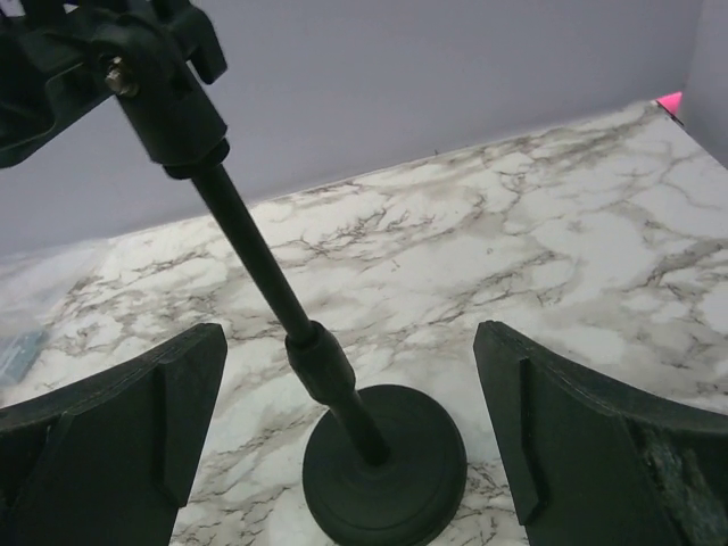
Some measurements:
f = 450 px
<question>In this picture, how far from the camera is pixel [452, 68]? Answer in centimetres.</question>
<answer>~46.7 centimetres</answer>
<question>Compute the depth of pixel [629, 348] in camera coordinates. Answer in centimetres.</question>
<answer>~31.1 centimetres</answer>
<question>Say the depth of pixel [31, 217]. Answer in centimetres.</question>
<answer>~57.7 centimetres</answer>
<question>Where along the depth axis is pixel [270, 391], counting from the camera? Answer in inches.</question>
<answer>~14.4 inches</answer>
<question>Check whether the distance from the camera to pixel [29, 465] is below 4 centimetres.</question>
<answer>No</answer>
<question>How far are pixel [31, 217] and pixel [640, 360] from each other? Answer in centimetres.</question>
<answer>~69.6 centimetres</answer>
